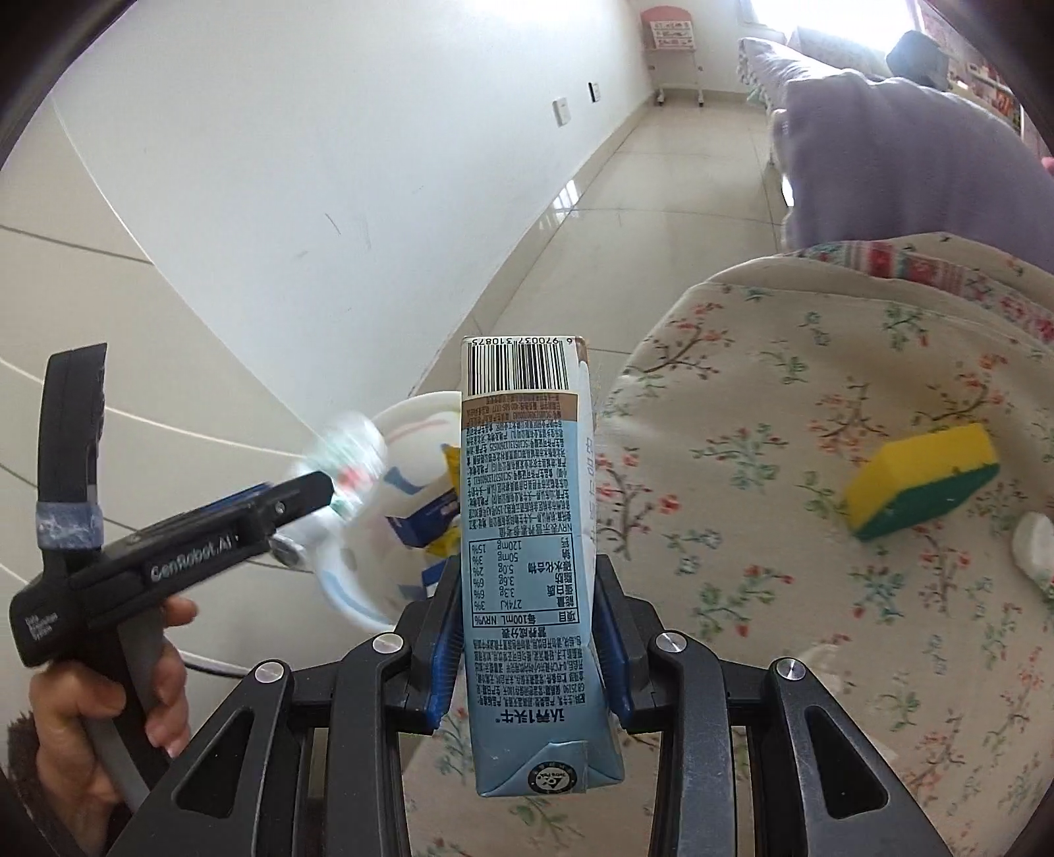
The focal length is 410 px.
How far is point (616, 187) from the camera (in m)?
1.08
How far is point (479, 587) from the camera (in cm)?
9.2
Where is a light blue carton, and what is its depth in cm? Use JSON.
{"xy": [543, 736], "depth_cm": 7.8}
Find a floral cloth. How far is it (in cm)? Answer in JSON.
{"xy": [737, 424], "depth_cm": 21.5}
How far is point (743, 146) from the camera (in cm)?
113.6
